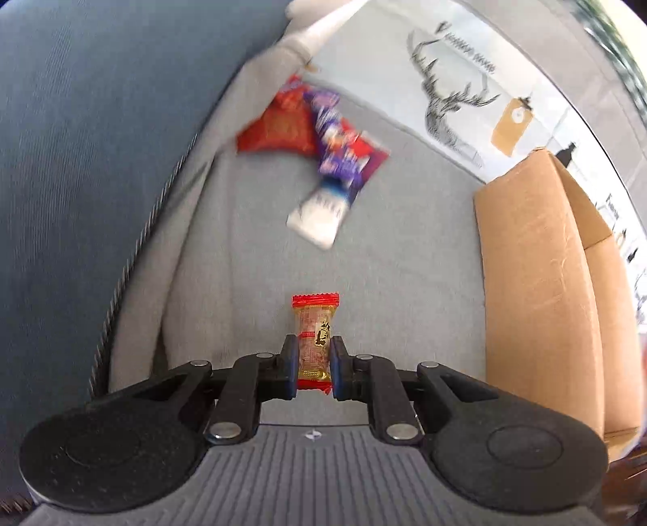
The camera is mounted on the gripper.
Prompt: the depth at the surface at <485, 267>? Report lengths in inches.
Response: Roughly 12.4 inches.

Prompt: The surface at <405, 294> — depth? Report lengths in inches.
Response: Roughly 10.1 inches.

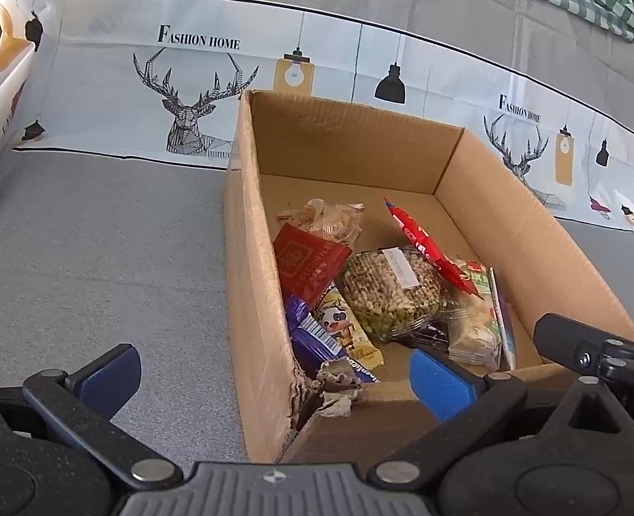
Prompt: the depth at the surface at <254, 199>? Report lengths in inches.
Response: Roughly 10.0 inches.

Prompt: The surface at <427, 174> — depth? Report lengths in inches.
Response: Roughly 20.4 inches.

